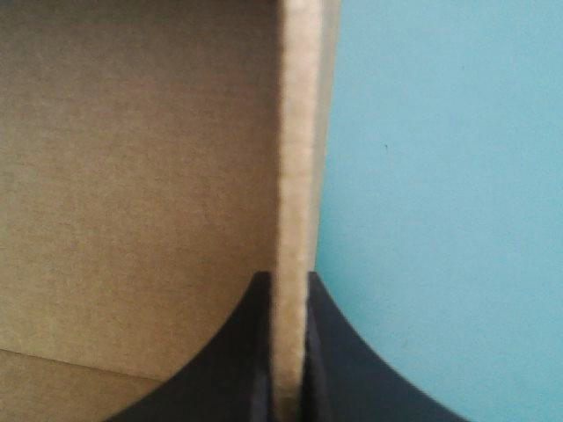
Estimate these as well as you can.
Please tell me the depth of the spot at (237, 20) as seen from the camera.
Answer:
approximately 14.8 cm
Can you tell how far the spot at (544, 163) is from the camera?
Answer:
approximately 32.6 cm
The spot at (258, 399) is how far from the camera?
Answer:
approximately 6.5 cm
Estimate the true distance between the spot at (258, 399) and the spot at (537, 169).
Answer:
approximately 32.9 cm
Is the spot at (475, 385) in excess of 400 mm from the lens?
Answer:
no
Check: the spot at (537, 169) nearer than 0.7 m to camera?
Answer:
yes
